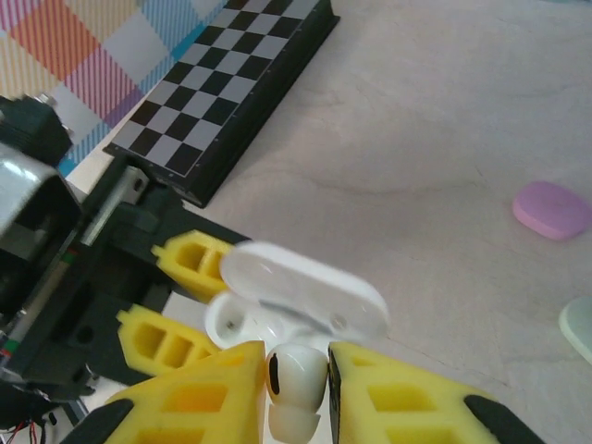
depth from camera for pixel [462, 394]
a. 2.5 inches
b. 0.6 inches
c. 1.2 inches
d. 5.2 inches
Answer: a
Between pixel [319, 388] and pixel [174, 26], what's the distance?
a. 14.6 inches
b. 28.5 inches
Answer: b
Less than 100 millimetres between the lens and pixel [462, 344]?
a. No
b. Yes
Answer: a
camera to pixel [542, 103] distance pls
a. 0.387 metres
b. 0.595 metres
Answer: a
